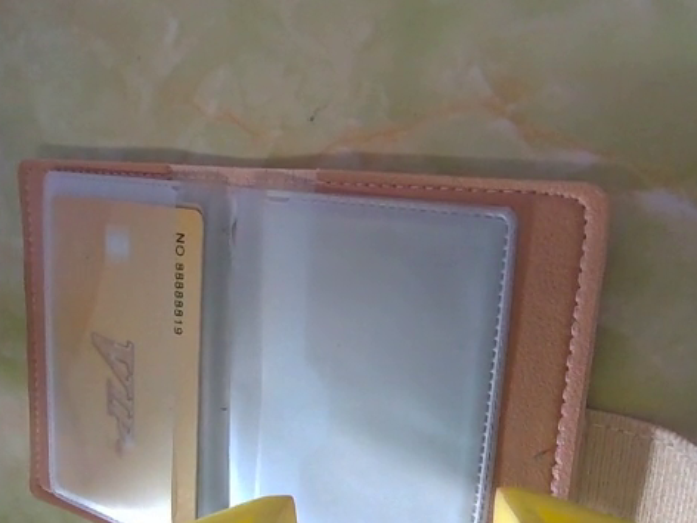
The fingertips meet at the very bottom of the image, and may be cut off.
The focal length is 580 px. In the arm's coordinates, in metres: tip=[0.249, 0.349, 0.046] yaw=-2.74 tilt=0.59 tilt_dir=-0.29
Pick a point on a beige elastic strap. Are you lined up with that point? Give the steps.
Beige elastic strap: at (660, 477)
Where the gripper would land: (456, 461)
Error right in the image ≈ 0.037 m
Error up in the image ≈ 0.001 m
Image right, in the arm's axes = (cos(yaw), sin(yaw)) = (cos(-2.74), sin(-2.74)) = (-0.920, -0.391)
Image up, in the arm's axes = (-sin(yaw), cos(yaw)) = (0.391, -0.920)
Move = error right × image right + error up × image up = 0.037 × (-0.920, -0.391) + 0.001 × (0.391, -0.920) = (-0.034, -0.015) m
Goal = tip + move = (0.249, 0.349) + (-0.034, -0.015) = (0.215, 0.334) m
Distance to move = √((-0.034)² + (-0.015)²) = 0.037 m
Lined up (within 0.02 m)? 0.037 ≥ 0.02, so no
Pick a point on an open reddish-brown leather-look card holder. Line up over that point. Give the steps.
Open reddish-brown leather-look card holder: at (564, 309)
Where the gripper would land: (456, 461)
Error right in the image ≈ 0.021 m
Error up in the image ≈ 0.031 m
Image right, in the arm's axes = (cos(yaw), sin(yaw)) = (cos(-2.74), sin(-2.74)) = (-0.920, -0.391)
Image up, in the arm's axes = (-sin(yaw), cos(yaw)) = (0.391, -0.920)
Move = error right × image right + error up × image up = 0.021 × (-0.920, -0.391) + 0.031 × (0.391, -0.920) = (-0.007, -0.037) m
Goal = tip + move = (0.249, 0.349) + (-0.007, -0.037) = (0.242, 0.312) m
Distance to move = √((-0.007)² + (-0.037)²) = 0.038 m
Already lined up (within 0.02 m)? 0.038 ≥ 0.02, so no
